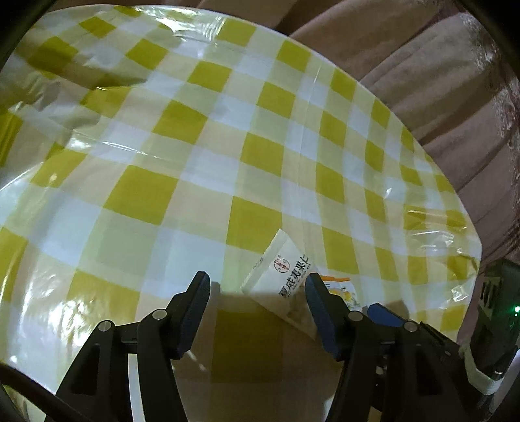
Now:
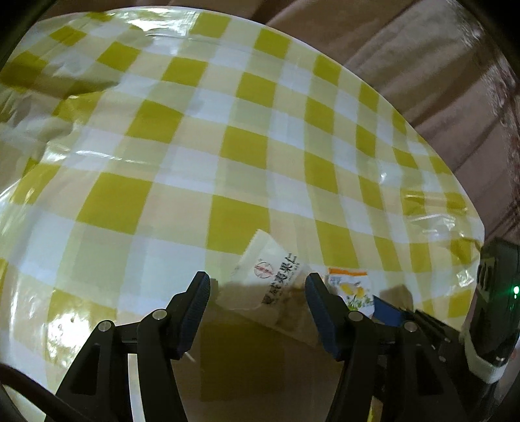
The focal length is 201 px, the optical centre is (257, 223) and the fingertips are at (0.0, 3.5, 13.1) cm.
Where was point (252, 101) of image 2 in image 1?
[272, 110]
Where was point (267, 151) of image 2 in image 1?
[283, 160]
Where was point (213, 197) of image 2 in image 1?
[233, 198]
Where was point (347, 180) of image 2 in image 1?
[354, 192]
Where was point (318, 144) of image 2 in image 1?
[329, 156]
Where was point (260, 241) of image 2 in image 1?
[280, 240]
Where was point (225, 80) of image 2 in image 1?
[248, 88]
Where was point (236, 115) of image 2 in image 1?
[256, 123]
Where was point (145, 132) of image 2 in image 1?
[171, 131]
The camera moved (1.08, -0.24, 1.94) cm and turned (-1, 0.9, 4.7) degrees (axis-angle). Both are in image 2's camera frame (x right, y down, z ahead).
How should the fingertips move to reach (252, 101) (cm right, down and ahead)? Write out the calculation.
Same point in image 1: (272, 110)
Lens distortion: too large to triangulate
Depth by eye ~ 24.7 cm
Right of the camera ~ -0.7 cm
Down from the camera ~ -17.4 cm
Offset = (right, down, depth) - fingertips = (-0.7, -17.4, 24.7) - (0.0, 3.5, 13.1) = (-0.7, -20.9, 11.6) cm
Between the fingers? no
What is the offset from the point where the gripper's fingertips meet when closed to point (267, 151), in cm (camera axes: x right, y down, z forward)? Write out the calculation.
Same point in image 1: (283, 160)
Lens distortion: small
With the camera's turn undone = (283, 160) rotated by (1, -0.9, -4.7) degrees = (275, 154)
Shift in x = 275 - 267 = 8 px, too small to triangulate
Depth by eye ~ 23.8 cm
Right of the camera ~ 1.4 cm
Down from the camera ~ -8.9 cm
Offset = (right, down, depth) - fingertips = (1.4, -8.9, 23.8) - (0.0, 3.5, 13.1) = (1.4, -12.4, 10.7) cm
Between the fingers? no
